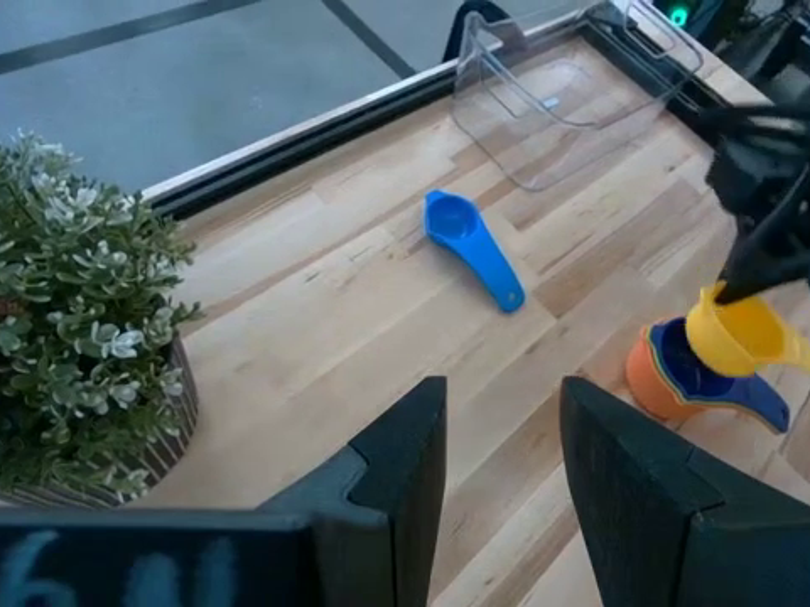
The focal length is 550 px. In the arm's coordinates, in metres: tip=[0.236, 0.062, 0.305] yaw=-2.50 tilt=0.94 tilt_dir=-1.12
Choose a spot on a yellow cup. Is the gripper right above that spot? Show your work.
Yellow cup: at (739, 336)
Spot straight below the gripper: (357, 577)
Error right in the picture ≈ 0.269 m
Error up in the picture ≈ 0.166 m
Picture right, in the arm's axes = (cos(yaw), sin(yaw)) = (cos(-2.50), sin(-2.50)) = (-0.801, -0.598)
Picture up, in the arm's axes = (-sin(yaw), cos(yaw)) = (0.598, -0.801)
Move = error right · picture right + error up · picture up = 0.269 · (-0.801, -0.598) + 0.166 · (0.598, -0.801) = (-0.116, -0.294) m
Target = tip + move = (0.236, 0.062) + (-0.116, -0.294) = (0.120, -0.232) m
Distance to move = √((-0.116)² + (-0.294)²) = 0.316 m
Lined up (within 0.02 m)? 0.316 ≥ 0.02, so no
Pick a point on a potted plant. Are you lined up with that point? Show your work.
Potted plant: at (58, 398)
Spot straight below the gripper: (357, 577)
Error right in the picture ≈ -0.140 m
Error up in the picture ≈ 0.041 m
Picture right, in the arm's axes = (cos(yaw), sin(yaw)) = (cos(-2.50), sin(-2.50)) = (-0.801, -0.598)
Picture up, in the arm's axes = (-sin(yaw), cos(yaw)) = (0.598, -0.801)
Move = error right · picture right + error up · picture up = -0.140 · (-0.801, -0.598) + 0.041 · (0.598, -0.801) = (0.137, 0.051) m
Target = tip + move = (0.236, 0.062) + (0.137, 0.051) = (0.373, 0.113) m
Distance to move = √(0.137² + 0.051²) = 0.146 m
Lined up (within 0.02 m)? 0.146 ≥ 0.02, so no
